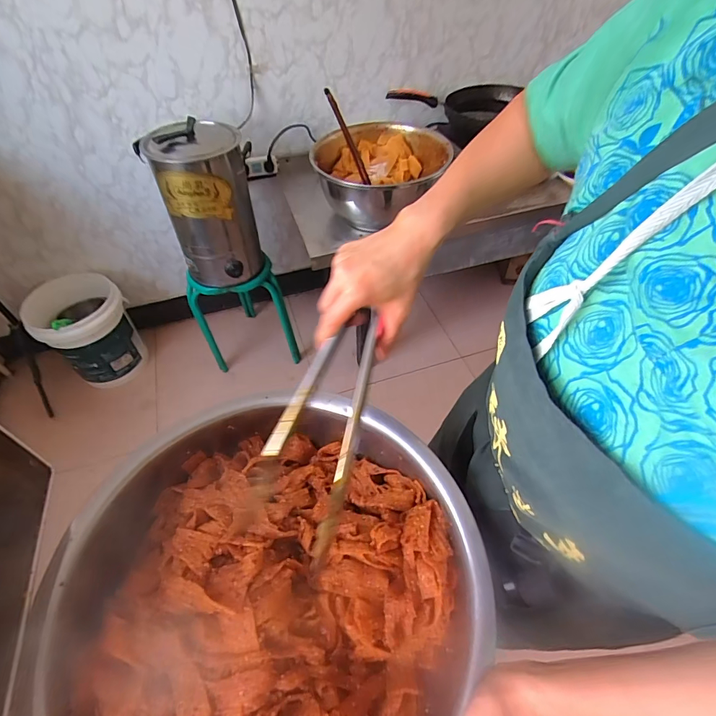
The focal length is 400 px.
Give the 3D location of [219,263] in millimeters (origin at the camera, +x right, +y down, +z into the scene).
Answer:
(-414, -284, 1204)

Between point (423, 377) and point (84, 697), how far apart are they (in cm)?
137.0

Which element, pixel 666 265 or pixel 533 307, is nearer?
pixel 666 265

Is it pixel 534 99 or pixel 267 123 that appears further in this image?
pixel 267 123

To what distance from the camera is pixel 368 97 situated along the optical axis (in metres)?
1.286

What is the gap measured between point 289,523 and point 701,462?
37.0 centimetres

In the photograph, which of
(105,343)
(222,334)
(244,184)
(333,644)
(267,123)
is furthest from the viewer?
(222,334)

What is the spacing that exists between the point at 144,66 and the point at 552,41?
4.151 ft

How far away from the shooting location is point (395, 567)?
1.392 feet

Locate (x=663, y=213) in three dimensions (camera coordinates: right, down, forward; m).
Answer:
(0.133, -0.063, 0.175)

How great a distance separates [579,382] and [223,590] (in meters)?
0.360

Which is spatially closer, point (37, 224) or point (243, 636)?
point (243, 636)

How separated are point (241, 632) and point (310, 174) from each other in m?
1.467

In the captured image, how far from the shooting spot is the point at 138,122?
1.182m

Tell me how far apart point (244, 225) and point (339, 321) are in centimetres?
97.6

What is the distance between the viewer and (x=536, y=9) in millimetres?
1225

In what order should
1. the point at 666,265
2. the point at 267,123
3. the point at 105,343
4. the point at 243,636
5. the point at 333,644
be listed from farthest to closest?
the point at 105,343
the point at 267,123
the point at 333,644
the point at 243,636
the point at 666,265

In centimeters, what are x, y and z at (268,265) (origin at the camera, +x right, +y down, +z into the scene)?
(-29.9, -30.6, 133.6)

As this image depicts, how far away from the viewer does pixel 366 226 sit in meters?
1.126

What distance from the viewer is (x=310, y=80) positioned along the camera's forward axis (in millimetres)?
1220

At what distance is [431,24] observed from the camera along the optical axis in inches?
45.22

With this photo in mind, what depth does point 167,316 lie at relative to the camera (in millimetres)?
1740

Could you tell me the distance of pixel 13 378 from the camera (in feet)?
5.245
